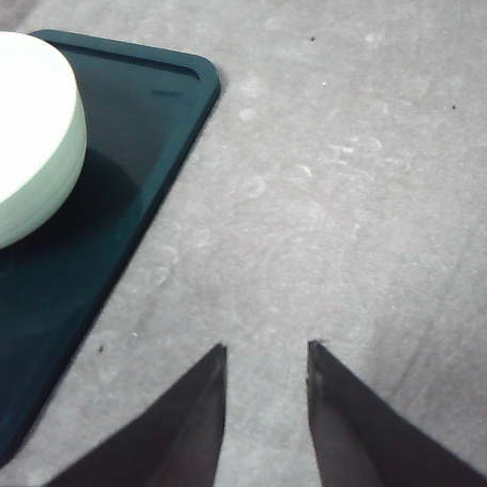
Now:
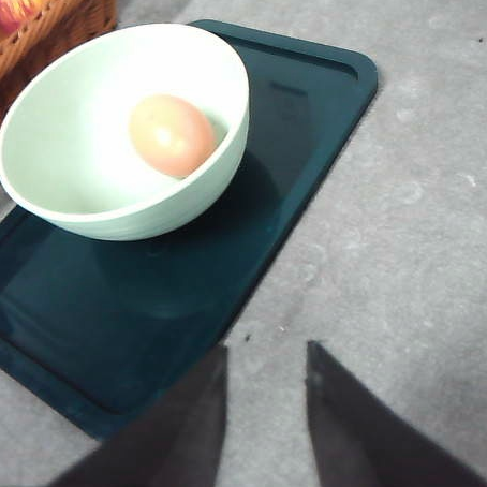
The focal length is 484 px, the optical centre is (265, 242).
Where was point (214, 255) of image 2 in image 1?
[62, 269]
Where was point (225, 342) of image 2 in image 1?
[77, 357]
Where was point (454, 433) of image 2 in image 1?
[299, 409]
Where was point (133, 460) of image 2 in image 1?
on the gripper
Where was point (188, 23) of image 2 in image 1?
[27, 33]
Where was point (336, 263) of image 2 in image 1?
[187, 262]
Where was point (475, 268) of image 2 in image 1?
[314, 252]
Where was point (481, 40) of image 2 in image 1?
[313, 38]
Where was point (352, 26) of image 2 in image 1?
[195, 30]
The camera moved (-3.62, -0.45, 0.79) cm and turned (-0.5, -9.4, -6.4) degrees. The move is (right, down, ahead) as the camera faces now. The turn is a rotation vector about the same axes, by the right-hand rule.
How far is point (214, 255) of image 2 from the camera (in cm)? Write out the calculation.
Same point in image 1: (62, 269)
Lens distortion: small
Without the rotation = (62, 269) rotated by (0.5, 9.4, 6.4) degrees = (149, 246)
Parallax in x = 149 - 214 = -65 px
Pixels from centre = 149 - 265 = -116 px
Depth = (focal length * move right - pixels from centre * move ahead) / parallax = (484 * (-3.62) - (-116) * 0.79) / (-65) = (-1752.08 - (-91.64)) / (-65) = -1660.44 / (-65) = 25.5 cm
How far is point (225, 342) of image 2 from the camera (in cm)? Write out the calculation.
Same point in image 1: (77, 357)
Lens distortion: small
Without the rotation = (77, 357) rotated by (0.5, 9.4, 6.4) degrees = (153, 331)
Parallax in x = 153 - 225 = -72 px
Pixels from centre = 153 - 265 = -112 px
Depth = (focal length * move right - pixels from centre * move ahead) / parallax = (484 * (-3.62) - (-112) * 0.79) / (-72) = (-1752.08 - (-88.48)) / (-72) = -1663.6 / (-72) = 23.1 cm
